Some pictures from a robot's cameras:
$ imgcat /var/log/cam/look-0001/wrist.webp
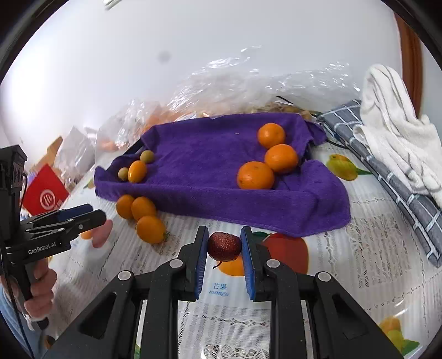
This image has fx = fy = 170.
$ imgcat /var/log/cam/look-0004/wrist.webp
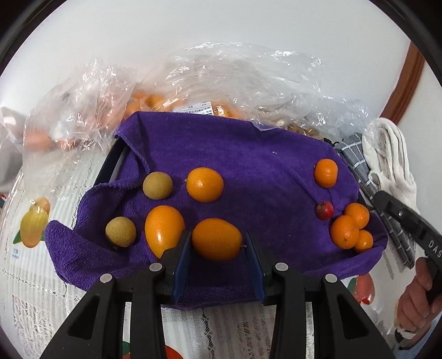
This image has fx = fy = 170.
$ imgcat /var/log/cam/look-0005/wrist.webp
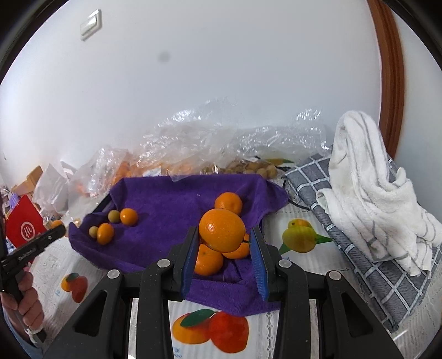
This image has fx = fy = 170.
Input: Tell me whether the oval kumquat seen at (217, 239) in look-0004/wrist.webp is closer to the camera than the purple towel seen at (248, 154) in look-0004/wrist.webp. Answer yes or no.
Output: Yes
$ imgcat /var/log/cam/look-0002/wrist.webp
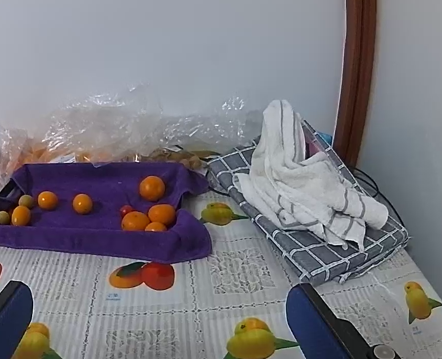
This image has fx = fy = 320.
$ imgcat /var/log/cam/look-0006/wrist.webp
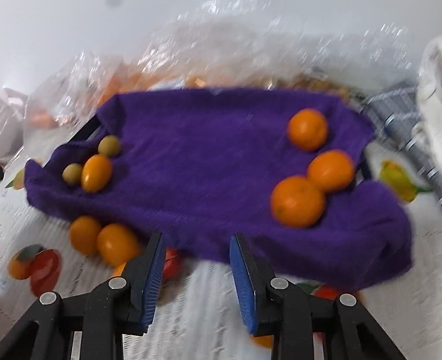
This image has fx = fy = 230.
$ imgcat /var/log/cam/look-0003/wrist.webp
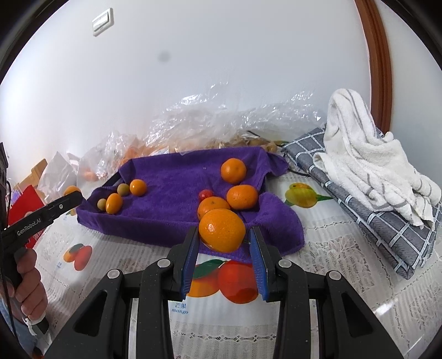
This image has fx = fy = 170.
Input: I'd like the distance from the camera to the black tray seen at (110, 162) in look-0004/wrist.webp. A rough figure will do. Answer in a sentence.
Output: I'd say 5 inches.
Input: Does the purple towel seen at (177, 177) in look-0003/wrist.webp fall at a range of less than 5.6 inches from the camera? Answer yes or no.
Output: No
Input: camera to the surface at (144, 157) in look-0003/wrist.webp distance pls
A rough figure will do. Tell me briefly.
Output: Around 15 inches.
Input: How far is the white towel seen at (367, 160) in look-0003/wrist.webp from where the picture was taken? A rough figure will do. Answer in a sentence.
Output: That's 7 inches.
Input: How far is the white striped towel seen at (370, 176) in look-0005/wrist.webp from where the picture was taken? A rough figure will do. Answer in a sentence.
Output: It's roughly 6 inches from the lens.
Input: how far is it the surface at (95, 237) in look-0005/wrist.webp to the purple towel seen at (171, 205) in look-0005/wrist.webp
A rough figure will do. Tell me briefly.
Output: Around 7 inches.
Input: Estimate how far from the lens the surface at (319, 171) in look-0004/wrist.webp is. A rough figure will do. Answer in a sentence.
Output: The depth is 8 inches.
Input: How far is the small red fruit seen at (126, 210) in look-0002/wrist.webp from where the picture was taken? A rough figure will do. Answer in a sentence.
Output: The camera is 18 inches from the small red fruit seen at (126, 210) in look-0002/wrist.webp.
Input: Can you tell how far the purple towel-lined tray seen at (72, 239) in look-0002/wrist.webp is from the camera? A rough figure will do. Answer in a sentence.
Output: I'd estimate 15 inches.
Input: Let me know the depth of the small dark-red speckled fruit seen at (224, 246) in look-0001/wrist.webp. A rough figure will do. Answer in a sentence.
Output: The camera is 4 inches from the small dark-red speckled fruit seen at (224, 246) in look-0001/wrist.webp.
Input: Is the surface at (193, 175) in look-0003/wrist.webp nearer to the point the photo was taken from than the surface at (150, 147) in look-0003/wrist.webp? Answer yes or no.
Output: Yes
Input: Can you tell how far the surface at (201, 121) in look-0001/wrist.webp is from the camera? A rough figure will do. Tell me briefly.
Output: 13 inches from the camera.
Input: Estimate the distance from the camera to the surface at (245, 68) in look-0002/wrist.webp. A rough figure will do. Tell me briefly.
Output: Approximately 25 inches.
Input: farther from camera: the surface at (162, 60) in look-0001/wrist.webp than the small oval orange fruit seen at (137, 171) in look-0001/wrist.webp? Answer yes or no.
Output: Yes
